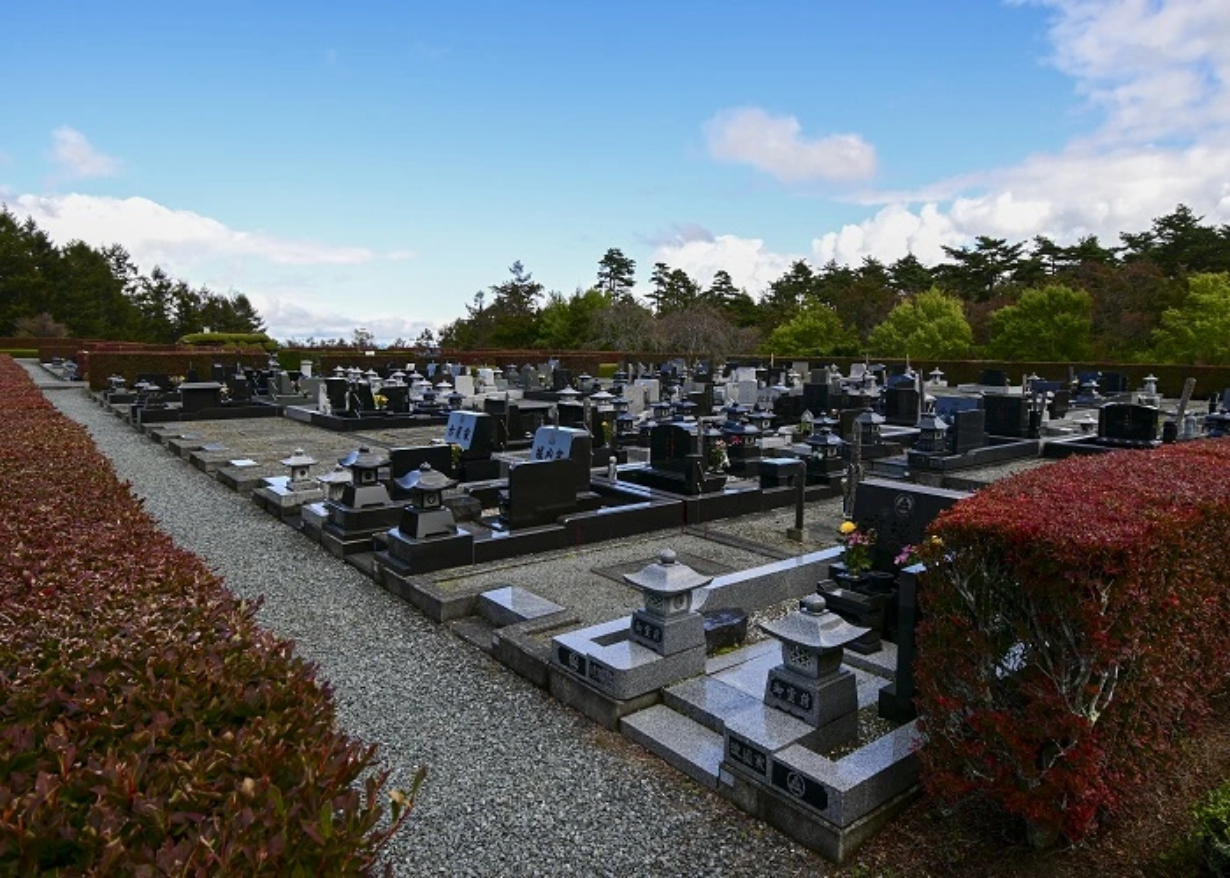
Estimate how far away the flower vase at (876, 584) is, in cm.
625.4
